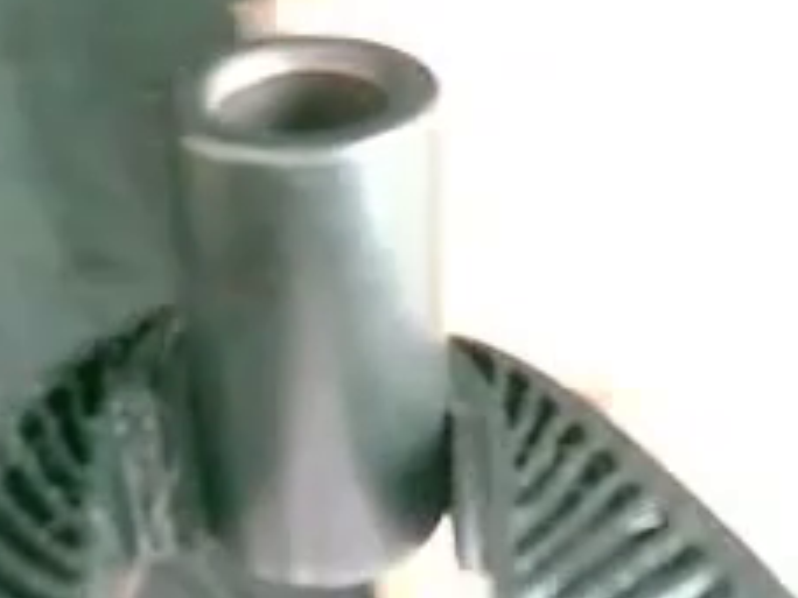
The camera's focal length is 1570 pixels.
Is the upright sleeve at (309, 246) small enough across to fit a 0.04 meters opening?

yep

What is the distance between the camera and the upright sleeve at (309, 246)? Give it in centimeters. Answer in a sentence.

Seen from the camera, the upright sleeve at (309, 246) lies at a depth of 11.2 centimeters.

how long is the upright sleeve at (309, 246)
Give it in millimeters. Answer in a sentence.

Based on the photo, the length of the upright sleeve at (309, 246) is estimated at 43 millimeters.

